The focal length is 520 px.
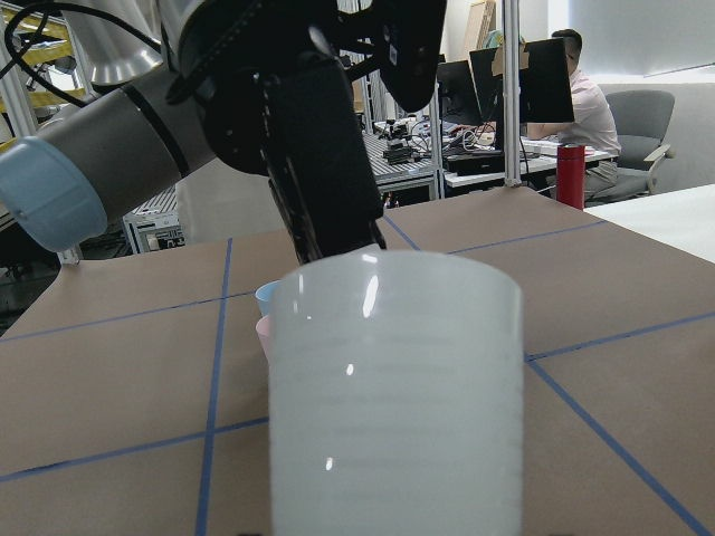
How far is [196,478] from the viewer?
53.3 centimetres

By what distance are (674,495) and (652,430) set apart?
83 mm

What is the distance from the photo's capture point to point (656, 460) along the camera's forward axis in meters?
0.473

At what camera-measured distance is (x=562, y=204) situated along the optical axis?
4.011ft

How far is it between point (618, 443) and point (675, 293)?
1.196 ft

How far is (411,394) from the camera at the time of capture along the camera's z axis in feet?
0.433

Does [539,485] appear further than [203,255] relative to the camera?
No

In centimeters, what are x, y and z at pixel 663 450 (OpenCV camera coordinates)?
(28.5, 17.3, 48.3)

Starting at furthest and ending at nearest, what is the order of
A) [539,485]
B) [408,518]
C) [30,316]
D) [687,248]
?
[687,248]
[30,316]
[539,485]
[408,518]

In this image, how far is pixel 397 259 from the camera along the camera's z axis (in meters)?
0.141

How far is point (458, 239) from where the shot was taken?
3.595 ft

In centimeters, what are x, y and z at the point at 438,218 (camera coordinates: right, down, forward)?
(19.4, -11.7, 125.8)

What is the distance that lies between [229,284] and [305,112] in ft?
2.828

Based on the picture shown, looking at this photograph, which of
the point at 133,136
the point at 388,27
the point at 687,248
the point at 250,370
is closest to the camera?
the point at 388,27

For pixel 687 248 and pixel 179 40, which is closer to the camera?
pixel 179 40

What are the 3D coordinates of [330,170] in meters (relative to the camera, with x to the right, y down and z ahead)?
(-0.012, -0.041, 0.219)

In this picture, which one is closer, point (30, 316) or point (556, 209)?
point (30, 316)

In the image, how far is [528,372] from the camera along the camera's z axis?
629 mm

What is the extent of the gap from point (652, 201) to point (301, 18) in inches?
58.90

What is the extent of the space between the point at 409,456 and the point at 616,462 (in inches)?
17.20

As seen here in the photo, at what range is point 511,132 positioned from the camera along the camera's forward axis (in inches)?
53.44

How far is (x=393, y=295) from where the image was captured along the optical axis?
138 millimetres
